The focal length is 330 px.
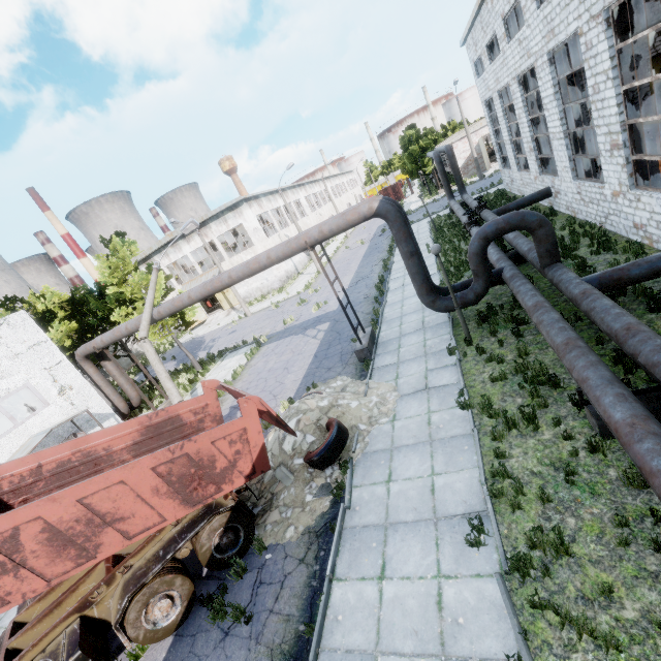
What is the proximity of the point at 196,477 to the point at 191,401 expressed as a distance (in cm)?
319

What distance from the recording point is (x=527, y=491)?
5.96 meters

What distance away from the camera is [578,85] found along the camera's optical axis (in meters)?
13.7

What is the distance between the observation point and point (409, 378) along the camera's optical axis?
1062cm

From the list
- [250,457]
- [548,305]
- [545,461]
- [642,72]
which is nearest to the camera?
[545,461]

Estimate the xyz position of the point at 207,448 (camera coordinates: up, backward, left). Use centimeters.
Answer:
(-245, -684, 255)

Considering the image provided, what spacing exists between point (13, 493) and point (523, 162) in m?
29.6

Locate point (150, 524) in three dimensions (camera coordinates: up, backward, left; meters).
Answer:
(-3.67, -6.27, 3.42)

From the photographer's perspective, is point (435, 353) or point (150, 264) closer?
point (435, 353)

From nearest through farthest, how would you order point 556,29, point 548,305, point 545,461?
point 545,461 < point 548,305 < point 556,29

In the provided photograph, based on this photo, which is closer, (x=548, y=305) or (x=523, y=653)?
(x=523, y=653)

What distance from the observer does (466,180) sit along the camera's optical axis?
42.4m

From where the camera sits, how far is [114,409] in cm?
1983

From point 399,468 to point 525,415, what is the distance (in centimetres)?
298

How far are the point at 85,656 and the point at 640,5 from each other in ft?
65.7

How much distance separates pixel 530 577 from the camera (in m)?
4.86

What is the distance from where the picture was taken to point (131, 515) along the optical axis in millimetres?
6090

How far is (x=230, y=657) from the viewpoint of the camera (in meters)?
5.85

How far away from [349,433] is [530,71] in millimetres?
20531

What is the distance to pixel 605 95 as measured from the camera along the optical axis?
407 inches

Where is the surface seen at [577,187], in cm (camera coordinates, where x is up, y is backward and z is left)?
(627, -1448, -1084)

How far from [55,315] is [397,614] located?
24128 millimetres

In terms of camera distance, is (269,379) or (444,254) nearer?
(269,379)
